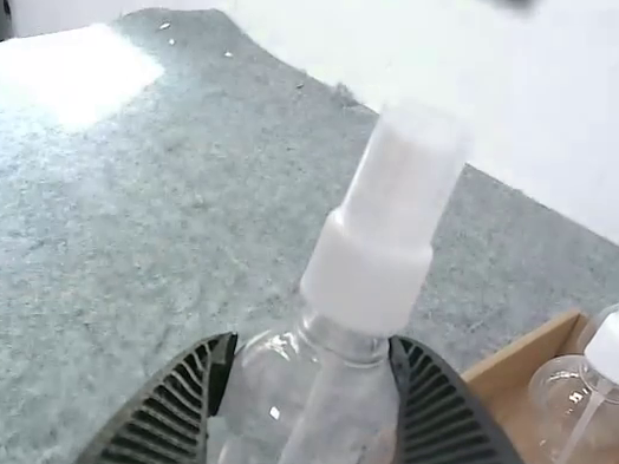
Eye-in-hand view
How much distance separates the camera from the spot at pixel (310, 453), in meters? Close to 0.121 m.
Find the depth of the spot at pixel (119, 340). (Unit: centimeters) 30.1 cm.
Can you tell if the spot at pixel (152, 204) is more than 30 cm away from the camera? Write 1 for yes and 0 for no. 1
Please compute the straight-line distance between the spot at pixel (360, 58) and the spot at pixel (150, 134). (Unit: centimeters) Straight line: 24.9 cm.
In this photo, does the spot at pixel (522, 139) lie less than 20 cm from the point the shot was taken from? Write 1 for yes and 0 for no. 0
